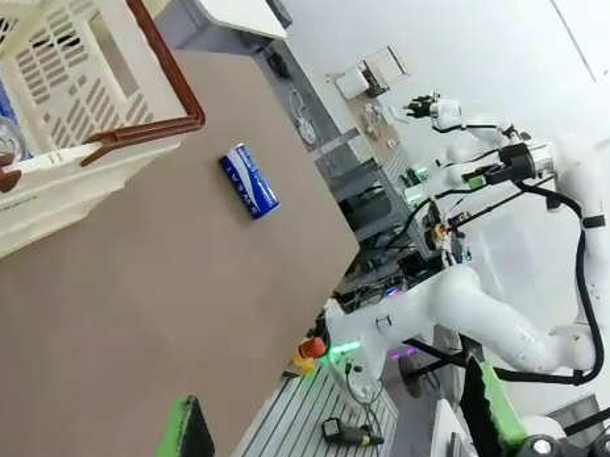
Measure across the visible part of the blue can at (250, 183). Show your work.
Actual size ≈ 12.7 cm
Endpoints: (231, 151), (267, 212)
Apparent size = √((267 − 231)² + (212 − 151)²) = 71 px
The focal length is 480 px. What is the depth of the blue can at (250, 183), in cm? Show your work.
Distance = focal length × actual size / apparent size = 480 × 12.7 / 71 = 85.9 cm
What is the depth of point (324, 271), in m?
1.033
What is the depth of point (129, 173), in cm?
44.1
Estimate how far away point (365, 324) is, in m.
1.129
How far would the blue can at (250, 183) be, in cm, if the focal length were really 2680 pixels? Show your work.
Distance = focal length × actual size / apparent size = 2680 × 12.7 / 71 = 479.4 cm
